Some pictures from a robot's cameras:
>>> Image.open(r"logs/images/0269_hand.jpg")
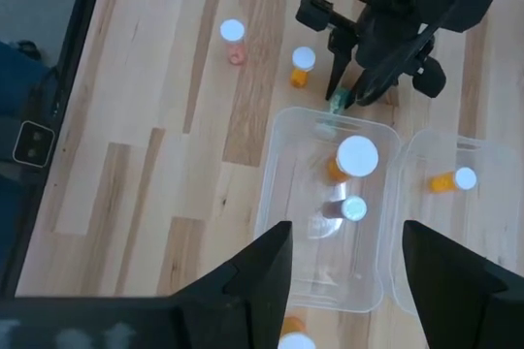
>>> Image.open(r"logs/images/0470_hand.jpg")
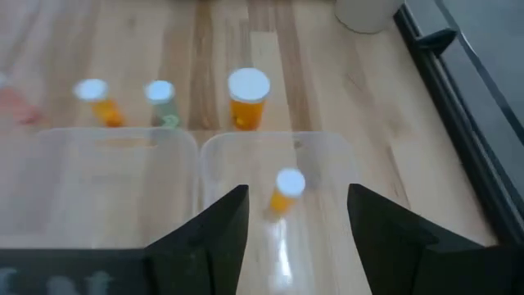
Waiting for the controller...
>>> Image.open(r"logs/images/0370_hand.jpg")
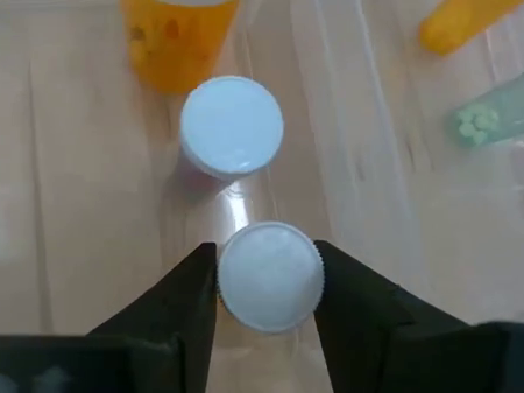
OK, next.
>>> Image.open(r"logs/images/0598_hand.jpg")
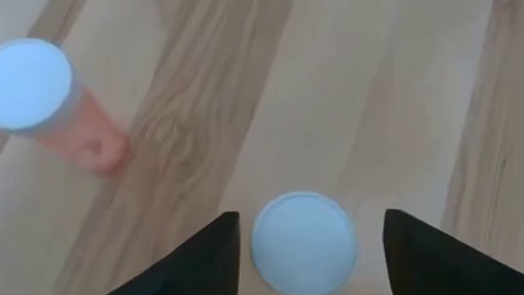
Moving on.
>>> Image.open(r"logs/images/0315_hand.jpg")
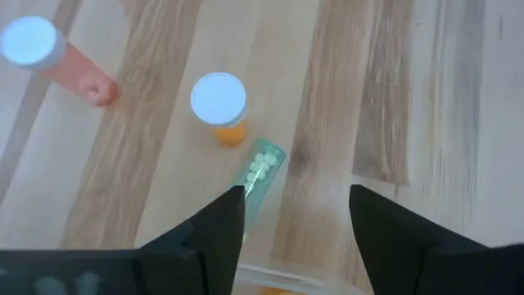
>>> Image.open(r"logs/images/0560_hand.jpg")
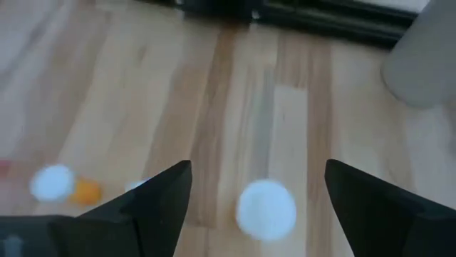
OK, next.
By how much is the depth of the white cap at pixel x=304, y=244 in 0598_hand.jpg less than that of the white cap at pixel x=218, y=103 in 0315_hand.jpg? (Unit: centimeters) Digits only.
2.8
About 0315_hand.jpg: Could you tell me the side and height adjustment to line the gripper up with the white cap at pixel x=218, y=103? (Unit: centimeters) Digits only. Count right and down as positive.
-3.1, -3.2
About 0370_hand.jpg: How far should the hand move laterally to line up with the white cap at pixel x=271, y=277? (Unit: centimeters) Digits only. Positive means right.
+0.2
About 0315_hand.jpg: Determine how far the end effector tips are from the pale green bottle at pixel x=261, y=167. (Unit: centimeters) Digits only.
7.1
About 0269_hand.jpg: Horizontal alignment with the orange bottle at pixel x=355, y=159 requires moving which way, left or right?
right
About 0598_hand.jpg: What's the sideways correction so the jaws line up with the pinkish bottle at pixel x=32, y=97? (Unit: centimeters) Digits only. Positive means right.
-7.0
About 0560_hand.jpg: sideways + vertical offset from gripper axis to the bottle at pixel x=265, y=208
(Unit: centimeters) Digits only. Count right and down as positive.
+1.7, +6.0
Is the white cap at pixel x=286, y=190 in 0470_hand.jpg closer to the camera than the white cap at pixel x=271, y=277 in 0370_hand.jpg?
No
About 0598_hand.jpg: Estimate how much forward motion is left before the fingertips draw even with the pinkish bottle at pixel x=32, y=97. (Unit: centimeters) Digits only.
0.5
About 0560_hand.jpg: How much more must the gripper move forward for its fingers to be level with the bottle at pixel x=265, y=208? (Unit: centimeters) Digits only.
4.5
